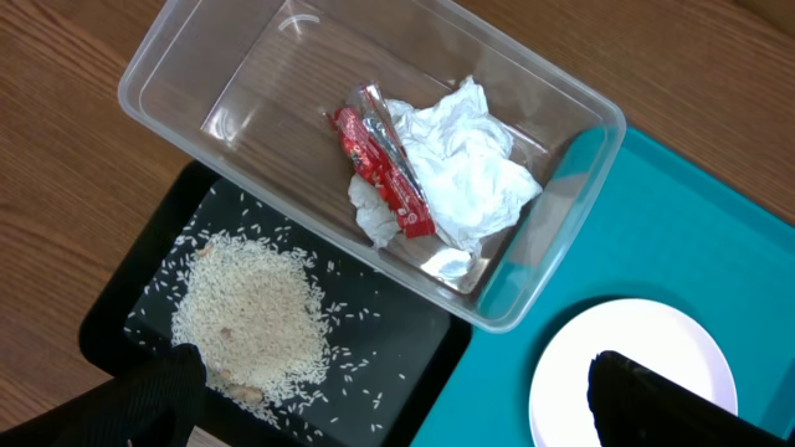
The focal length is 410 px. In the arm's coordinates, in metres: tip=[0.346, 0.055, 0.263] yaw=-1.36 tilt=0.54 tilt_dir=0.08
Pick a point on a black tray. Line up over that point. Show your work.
Black tray: at (417, 337)
Where the gripper would land: (375, 285)
Offset right in the image ≈ 0.039 m
Offset up in the image ≈ -0.046 m
Image right, in the arm's axes = (cos(yaw), sin(yaw)) = (cos(-1.36), sin(-1.36)) = (0.209, -0.978)
Image up, in the arm's axes = (-sin(yaw), cos(yaw)) = (0.978, 0.209)
Move = offset right * image right + offset up * image up = 0.039 * (0.209, -0.978) + (-0.046) * (0.978, 0.209) = (-0.037, -0.048) m
Target = tip + move = (0.346, 0.055) + (-0.037, -0.048) = (0.309, 0.007) m
Length of the move = sqrt((-0.037)^2 + (-0.048)^2) = 0.061 m
Already lined up (within 0.02 m)? 0.061 >= 0.02, so no
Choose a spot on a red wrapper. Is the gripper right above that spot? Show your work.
Red wrapper: at (363, 122)
Where the gripper would land: (375, 285)
Offset right in the image ≈ -0.013 m
Offset up in the image ≈ 0.133 m
Image right, in the arm's axes = (cos(yaw), sin(yaw)) = (cos(-1.36), sin(-1.36)) = (0.209, -0.978)
Image up, in the arm's axes = (-sin(yaw), cos(yaw)) = (0.978, 0.209)
Move = offset right * image right + offset up * image up = -0.013 * (0.209, -0.978) + 0.133 * (0.978, 0.209) = (0.127, 0.041) m
Target = tip + move = (0.346, 0.055) + (0.127, 0.041) = (0.473, 0.096) m
Length of the move = sqrt(0.127^2 + 0.041^2) = 0.133 m
Lined up (within 0.02 m)? 0.133 >= 0.02, so no
